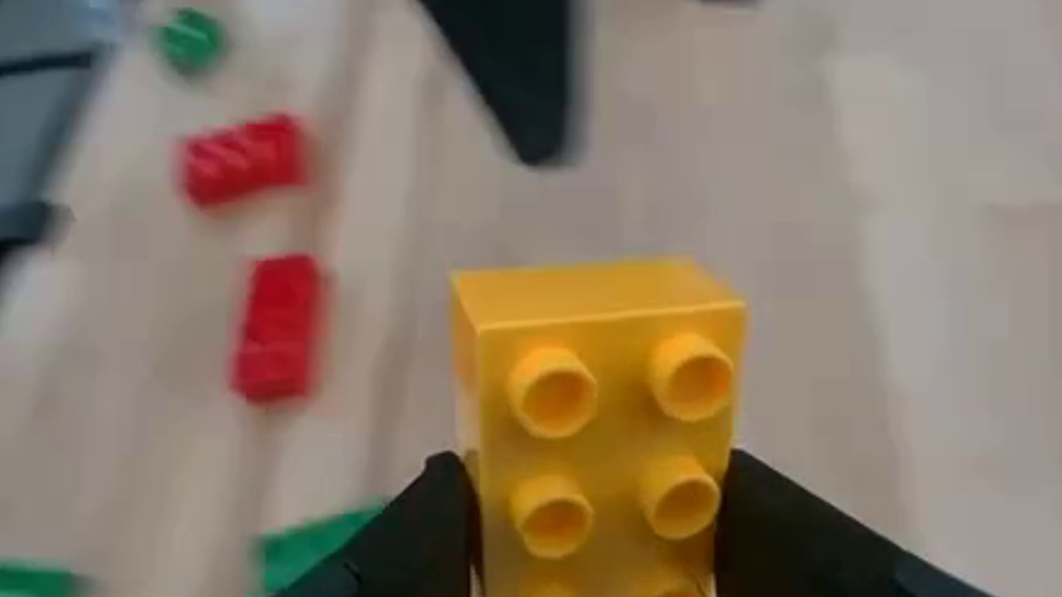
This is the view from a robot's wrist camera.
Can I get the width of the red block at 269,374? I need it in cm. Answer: About 3.4 centimeters
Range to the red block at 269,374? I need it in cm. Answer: About 32.0 centimeters
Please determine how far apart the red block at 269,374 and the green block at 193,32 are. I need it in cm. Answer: About 25.3 centimeters
